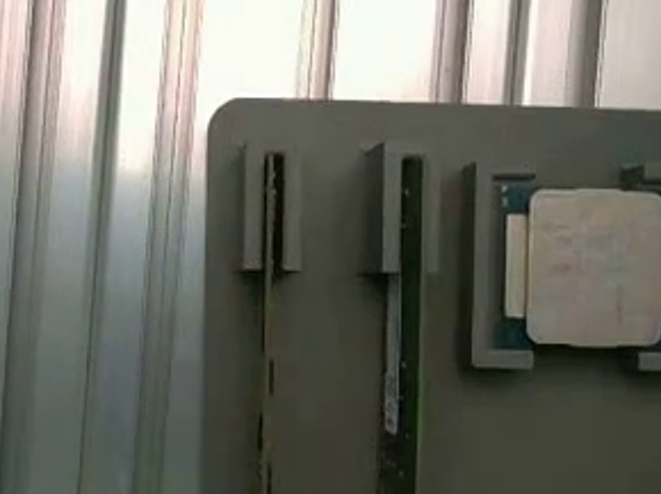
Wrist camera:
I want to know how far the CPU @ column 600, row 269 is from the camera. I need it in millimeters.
About 255 mm.
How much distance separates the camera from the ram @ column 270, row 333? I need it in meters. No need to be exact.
Somewhere near 0.24 m.
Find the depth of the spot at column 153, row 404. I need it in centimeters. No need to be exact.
I'd estimate 25 cm.
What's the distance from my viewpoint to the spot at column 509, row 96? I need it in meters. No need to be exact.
Its depth is about 0.28 m.
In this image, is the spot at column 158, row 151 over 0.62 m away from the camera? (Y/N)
N.
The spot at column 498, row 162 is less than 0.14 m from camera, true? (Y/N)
N.
